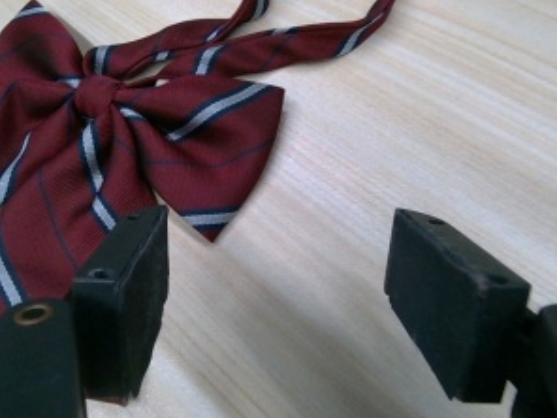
Point x=236, y=270 — depth, in mm? Digits only.
131

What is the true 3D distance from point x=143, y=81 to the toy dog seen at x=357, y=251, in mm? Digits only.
Toy dog not found.

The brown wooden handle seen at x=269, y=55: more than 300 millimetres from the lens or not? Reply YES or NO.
No brown wooden handle in view.

Give the pixel coordinates of the striped bow.
x=74, y=140

In three-dimensional space, how far apart are point x=349, y=241 and point x=166, y=407, in mm? Digits only.
74

